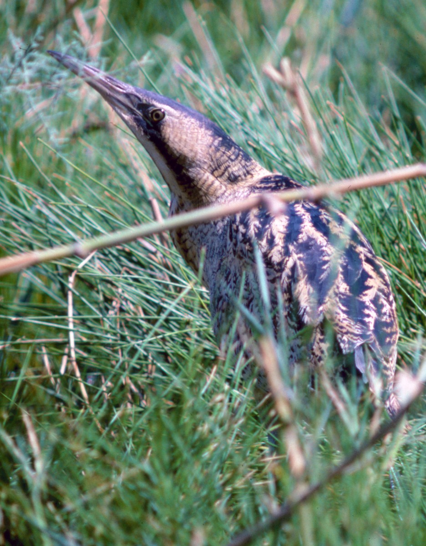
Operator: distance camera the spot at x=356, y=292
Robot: Around 34.9 in
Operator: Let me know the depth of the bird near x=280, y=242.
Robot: Around 35.9 in
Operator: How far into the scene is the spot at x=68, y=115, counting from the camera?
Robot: Around 52.7 in
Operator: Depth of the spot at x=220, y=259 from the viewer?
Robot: Around 37.9 in
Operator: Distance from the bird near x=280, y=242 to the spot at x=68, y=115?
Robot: Around 20.9 in
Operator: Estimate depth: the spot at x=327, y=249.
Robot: Around 35.4 in
